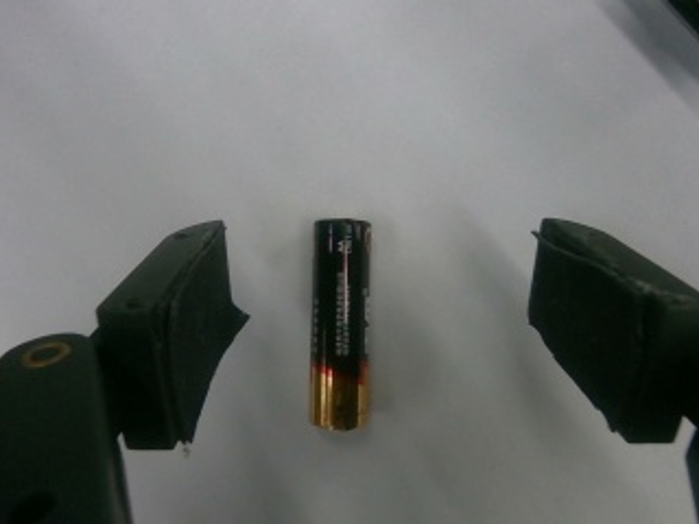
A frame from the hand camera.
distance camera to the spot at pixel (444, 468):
12.0cm
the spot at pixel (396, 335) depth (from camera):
12.1cm
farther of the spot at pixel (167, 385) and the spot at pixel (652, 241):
the spot at pixel (652, 241)
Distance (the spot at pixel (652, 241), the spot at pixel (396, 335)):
6.7cm
